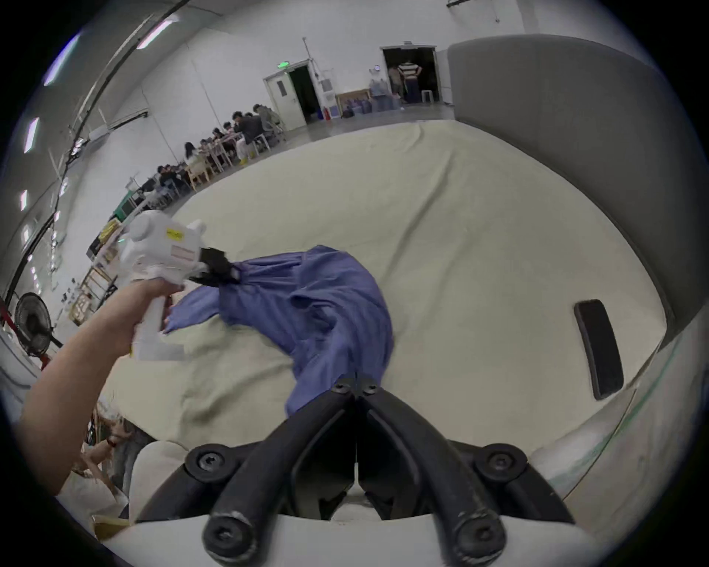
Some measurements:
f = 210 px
Question: From the camera, how far is point column 216, row 313, in centimetres?
Answer: ~35.7 centimeters.

Question: How far is point column 383, row 127 from where the picture was taken, in centimetres?
Answer: ~98.7 centimeters.

Question: Can you measure point column 181, row 354 to point column 322, row 195, in centimetres?
Answer: ~52.0 centimeters.

Question: Which is closer to where the photo was taken from, point column 181, row 354 or point column 319, row 125?
Answer: Point column 181, row 354.

Question: Report the depth value at point column 322, row 195. Use centimetres.
Answer: ~54.0 centimeters.

Question: Could you estimate how far point column 248, row 207 is from the camera, in centimetres?
Answer: ~64.1 centimeters.

